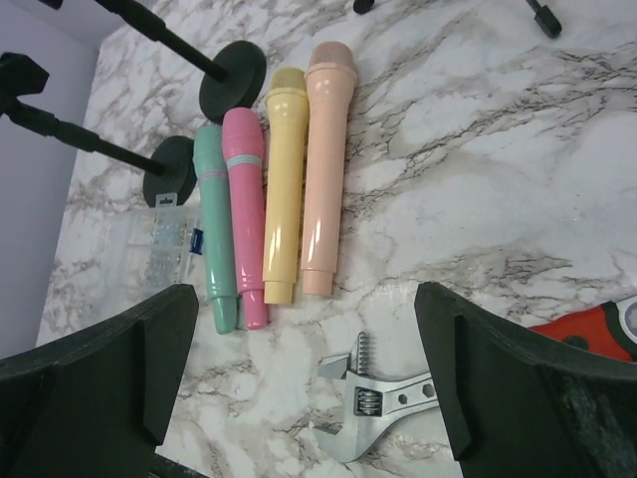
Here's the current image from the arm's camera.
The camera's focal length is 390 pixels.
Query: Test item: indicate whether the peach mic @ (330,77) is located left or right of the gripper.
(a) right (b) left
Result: a
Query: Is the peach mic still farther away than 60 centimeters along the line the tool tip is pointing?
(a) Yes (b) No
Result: b
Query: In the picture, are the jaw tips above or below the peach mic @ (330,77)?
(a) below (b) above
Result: a
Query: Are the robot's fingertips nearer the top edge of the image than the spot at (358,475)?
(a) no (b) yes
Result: b
